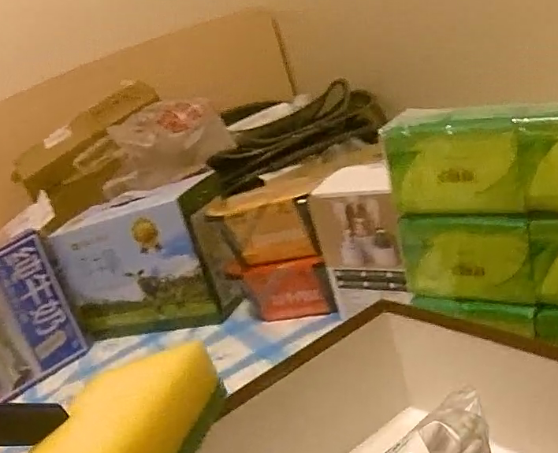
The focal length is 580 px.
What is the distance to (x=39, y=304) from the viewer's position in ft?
2.941

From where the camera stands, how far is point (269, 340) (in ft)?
2.472

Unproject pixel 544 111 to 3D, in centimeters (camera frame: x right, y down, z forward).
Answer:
(20.5, -10.0, 43.5)

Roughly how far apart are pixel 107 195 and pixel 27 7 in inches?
29.65

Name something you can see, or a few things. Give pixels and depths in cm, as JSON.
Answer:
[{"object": "sponge", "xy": [130, 414], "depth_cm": 21.9}]

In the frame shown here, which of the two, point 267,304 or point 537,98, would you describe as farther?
point 537,98

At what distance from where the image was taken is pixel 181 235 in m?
0.832

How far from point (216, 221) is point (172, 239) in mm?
87

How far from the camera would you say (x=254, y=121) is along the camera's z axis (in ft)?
4.992

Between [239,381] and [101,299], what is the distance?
0.359 meters

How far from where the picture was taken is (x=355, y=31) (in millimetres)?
1513

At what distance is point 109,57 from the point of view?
5.420ft

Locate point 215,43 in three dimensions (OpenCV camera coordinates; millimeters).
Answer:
(-210, -576, 1789)

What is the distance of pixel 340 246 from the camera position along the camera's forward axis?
0.657 m

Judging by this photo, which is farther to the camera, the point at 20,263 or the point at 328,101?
the point at 328,101

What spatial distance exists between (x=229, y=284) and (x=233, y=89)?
1.071 meters

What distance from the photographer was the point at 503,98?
114.8 cm
